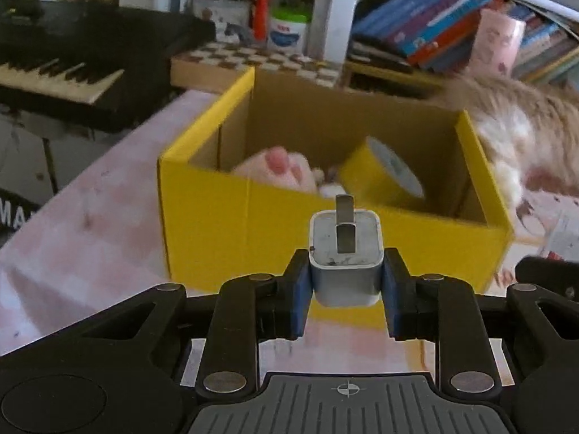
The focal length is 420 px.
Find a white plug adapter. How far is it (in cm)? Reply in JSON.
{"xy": [344, 264], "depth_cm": 11.7}
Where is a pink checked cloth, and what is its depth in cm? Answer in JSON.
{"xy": [83, 219], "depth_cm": 34.1}
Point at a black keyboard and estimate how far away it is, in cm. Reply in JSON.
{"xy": [38, 55], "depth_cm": 61.4}
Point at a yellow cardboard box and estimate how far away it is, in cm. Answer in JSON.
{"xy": [292, 230], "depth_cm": 26.6}
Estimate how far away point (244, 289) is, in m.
0.091
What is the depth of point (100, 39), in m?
0.675
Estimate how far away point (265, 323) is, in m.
0.091
